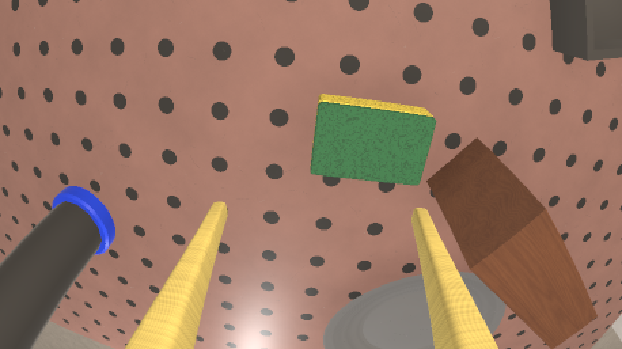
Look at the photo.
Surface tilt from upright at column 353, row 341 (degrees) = 70
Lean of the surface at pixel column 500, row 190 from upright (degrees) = 0
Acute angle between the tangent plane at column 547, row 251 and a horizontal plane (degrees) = 0
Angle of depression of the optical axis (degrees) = 61
